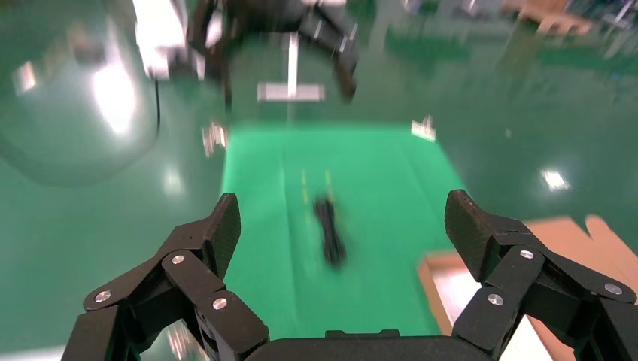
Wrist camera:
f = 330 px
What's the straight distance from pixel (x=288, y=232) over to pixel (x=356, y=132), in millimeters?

402

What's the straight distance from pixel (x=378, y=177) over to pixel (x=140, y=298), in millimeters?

739

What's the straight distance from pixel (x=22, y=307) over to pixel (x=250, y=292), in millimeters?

355

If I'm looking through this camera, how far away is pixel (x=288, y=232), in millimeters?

660

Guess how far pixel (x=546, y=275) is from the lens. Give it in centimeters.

9.8

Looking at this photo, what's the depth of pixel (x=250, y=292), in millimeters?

562

